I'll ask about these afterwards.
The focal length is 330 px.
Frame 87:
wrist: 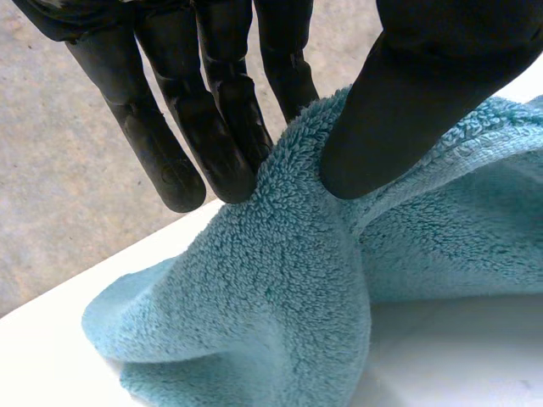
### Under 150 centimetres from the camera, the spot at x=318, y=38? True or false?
True.

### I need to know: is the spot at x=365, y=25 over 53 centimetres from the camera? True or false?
True.

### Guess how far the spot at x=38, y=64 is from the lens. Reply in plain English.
The distance from the camera to the spot at x=38, y=64 is 54.7 centimetres.

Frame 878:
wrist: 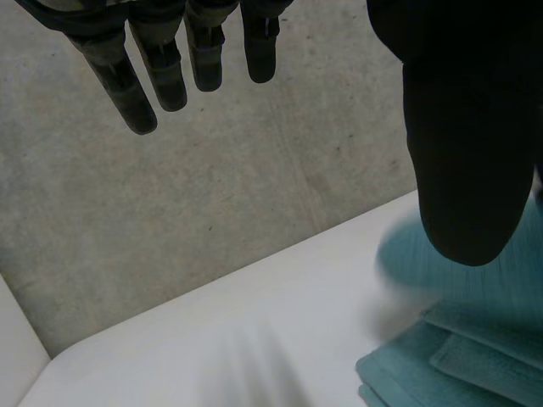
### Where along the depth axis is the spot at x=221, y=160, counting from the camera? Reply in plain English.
The distance from the camera to the spot at x=221, y=160 comes out to 64.6 centimetres.

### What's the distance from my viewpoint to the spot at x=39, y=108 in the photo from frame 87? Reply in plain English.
The z-distance from the camera to the spot at x=39, y=108 in the photo from frame 87 is 55.9 centimetres.

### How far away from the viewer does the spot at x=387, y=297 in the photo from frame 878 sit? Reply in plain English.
From the lens, the spot at x=387, y=297 in the photo from frame 878 is about 39.8 centimetres away.

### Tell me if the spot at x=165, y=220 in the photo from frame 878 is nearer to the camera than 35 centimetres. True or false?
False.

